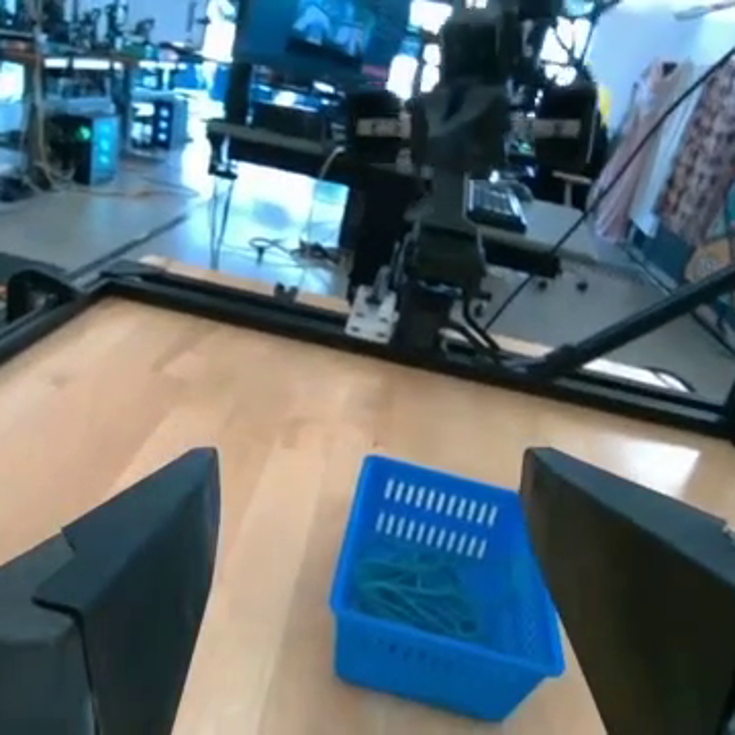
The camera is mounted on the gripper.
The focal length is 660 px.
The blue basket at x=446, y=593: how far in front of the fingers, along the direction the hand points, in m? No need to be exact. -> 0.23 meters or so.
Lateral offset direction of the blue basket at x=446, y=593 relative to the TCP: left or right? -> Going by the photo, right.
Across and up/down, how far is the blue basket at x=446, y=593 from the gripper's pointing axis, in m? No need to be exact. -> Go 0.07 meters to the right and 0.20 meters down.
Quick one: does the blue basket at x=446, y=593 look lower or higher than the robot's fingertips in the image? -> The blue basket at x=446, y=593 is lower in the image.
